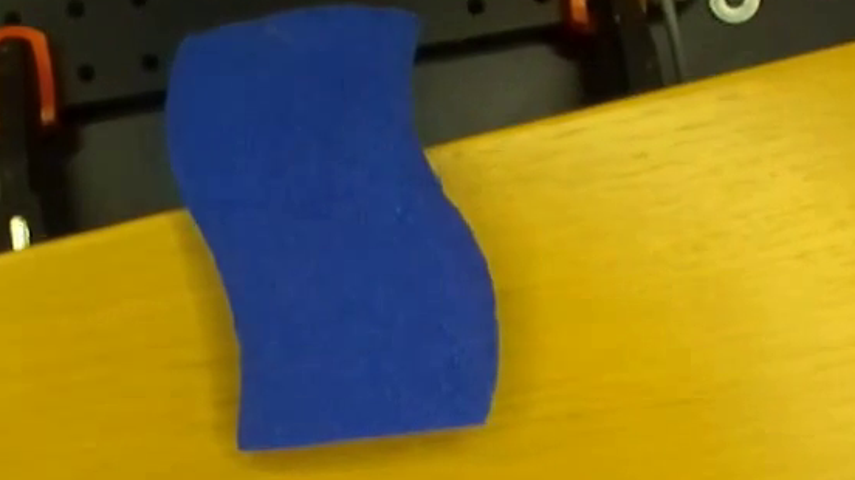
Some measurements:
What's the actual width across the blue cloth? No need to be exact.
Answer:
About 6 cm
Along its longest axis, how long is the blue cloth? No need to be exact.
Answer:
About 11 cm
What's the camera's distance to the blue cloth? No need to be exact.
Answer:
About 28 cm
